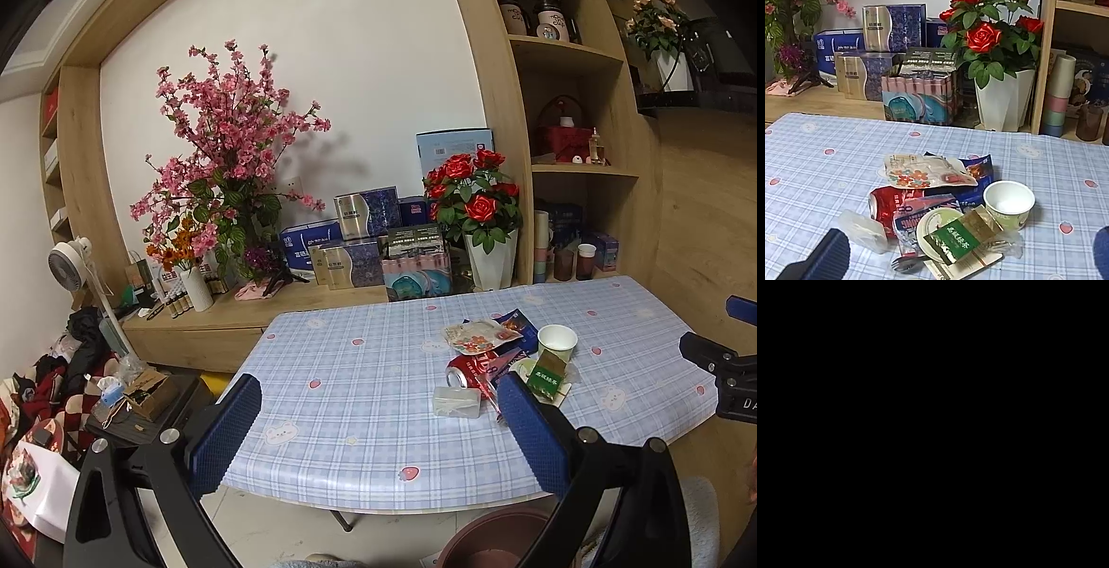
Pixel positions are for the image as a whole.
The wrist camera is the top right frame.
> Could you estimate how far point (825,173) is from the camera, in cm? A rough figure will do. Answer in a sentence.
Seen from the camera, point (825,173) lies at a depth of 65 centimetres.
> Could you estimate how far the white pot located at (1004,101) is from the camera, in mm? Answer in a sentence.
The z-distance from the camera to the white pot located at (1004,101) is 785 millimetres.
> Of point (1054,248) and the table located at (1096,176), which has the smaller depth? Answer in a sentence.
For point (1054,248) versus the table located at (1096,176), closer to the camera is point (1054,248).
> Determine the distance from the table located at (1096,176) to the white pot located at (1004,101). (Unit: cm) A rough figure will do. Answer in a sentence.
The estimated distance from the white pot located at (1004,101) to the table located at (1096,176) is 31 centimetres.
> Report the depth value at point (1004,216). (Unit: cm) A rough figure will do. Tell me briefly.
The depth of point (1004,216) is 47 centimetres.
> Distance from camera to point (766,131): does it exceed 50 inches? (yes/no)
No.
